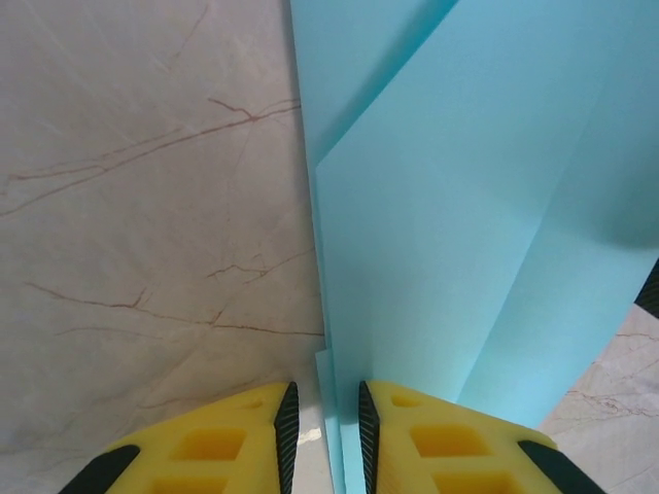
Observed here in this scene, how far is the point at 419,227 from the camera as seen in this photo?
0.090m

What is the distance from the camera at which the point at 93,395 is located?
0.075 m

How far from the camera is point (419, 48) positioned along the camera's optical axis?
3.05 inches

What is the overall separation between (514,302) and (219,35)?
100 millimetres

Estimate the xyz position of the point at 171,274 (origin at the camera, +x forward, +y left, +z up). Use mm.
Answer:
(73, 28, -5)

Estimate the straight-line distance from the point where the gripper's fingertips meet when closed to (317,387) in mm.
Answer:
4

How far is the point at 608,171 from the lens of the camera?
0.367ft

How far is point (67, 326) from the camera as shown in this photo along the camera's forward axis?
0.227 ft

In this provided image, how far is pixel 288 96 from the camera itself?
0.072m

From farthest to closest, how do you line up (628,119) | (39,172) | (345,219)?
1. (628,119)
2. (345,219)
3. (39,172)

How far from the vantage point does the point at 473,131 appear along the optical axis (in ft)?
0.289

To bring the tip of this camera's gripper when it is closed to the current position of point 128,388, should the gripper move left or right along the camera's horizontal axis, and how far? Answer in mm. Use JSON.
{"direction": "left", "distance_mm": 38}

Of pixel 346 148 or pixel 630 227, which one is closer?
pixel 346 148

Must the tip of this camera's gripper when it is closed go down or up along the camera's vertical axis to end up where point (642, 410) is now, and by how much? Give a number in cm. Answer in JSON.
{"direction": "down", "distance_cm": 3.1}

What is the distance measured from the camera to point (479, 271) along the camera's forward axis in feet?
0.340

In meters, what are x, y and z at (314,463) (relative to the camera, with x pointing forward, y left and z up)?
(0.102, 0.002, -0.055)

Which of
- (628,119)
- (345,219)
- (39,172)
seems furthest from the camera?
(628,119)

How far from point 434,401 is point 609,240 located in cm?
8.5

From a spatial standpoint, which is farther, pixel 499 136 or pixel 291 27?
pixel 499 136

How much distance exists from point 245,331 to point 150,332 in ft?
0.059

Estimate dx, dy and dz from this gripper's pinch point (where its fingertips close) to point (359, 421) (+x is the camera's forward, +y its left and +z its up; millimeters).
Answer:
(4, -8, -6)

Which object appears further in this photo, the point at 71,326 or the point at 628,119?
the point at 628,119

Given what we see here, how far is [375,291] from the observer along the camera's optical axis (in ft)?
0.298

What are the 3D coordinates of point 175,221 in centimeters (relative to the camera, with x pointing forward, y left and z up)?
(7.1, 2.6, 0.5)

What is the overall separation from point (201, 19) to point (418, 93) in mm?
42

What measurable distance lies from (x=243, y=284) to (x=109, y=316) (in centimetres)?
2.4

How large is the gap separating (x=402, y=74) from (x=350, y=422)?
81 millimetres
